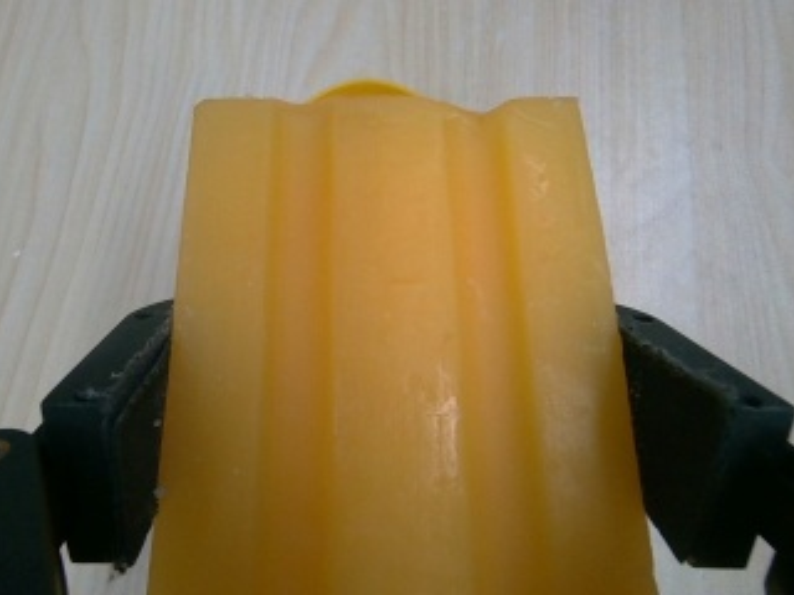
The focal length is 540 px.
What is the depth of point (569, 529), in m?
0.07
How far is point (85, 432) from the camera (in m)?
0.06
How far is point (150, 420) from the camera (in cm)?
7.5
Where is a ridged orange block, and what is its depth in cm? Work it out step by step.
Location: (398, 442)
Endpoints: (174, 345), (619, 345)
Size in the image = 619 - 174 = 445 px
Actual size ≈ 6.6 cm
Depth = focal length × actual size / size in the image = 540 × 6.6 / 445 = 8.0 cm
